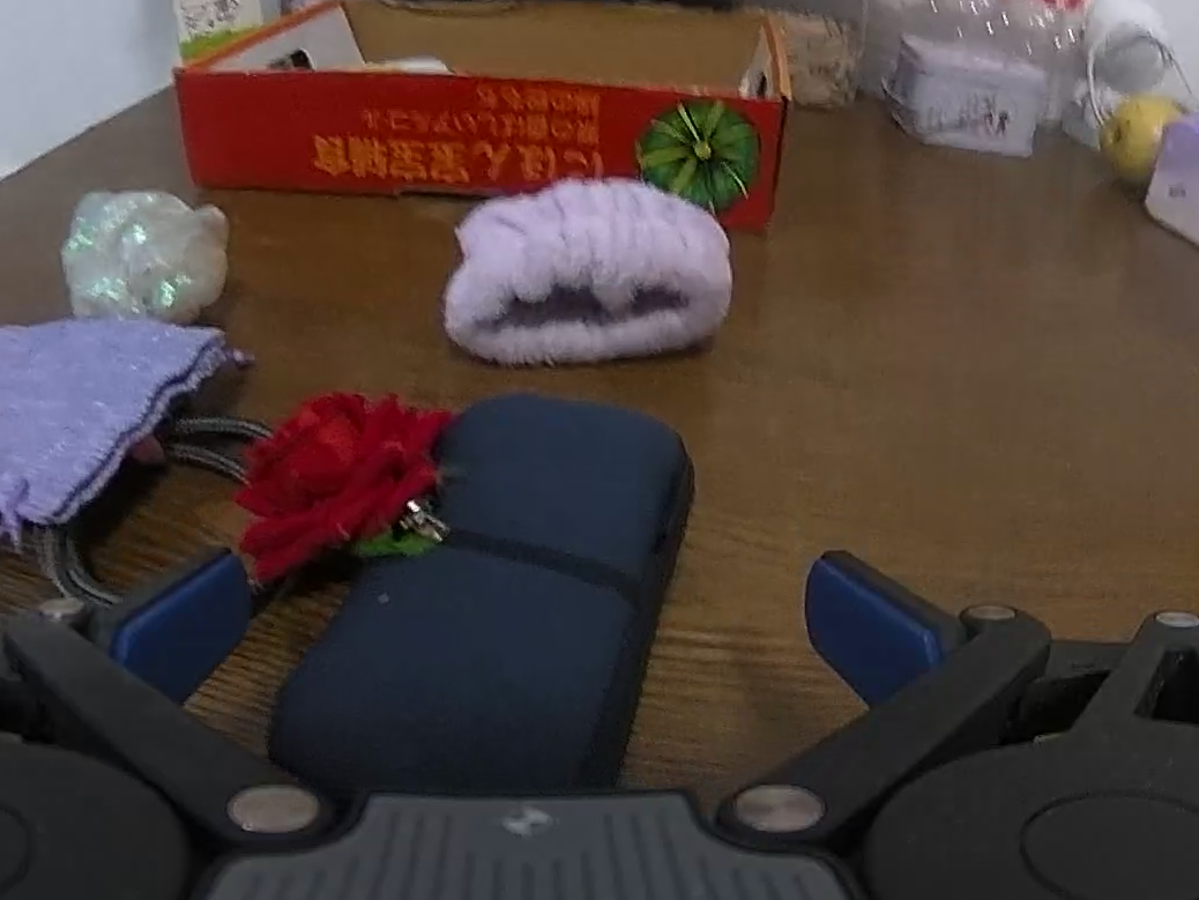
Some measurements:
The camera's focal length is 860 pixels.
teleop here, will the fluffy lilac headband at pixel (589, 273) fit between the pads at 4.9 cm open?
Nope
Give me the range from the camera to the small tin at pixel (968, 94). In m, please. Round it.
0.53 m
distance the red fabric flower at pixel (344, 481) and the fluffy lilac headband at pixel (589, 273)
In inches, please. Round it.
5 in
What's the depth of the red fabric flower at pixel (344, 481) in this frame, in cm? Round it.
19 cm
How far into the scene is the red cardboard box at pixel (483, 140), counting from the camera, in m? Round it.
0.41 m
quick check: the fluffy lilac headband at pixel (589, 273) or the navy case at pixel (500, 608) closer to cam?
The navy case
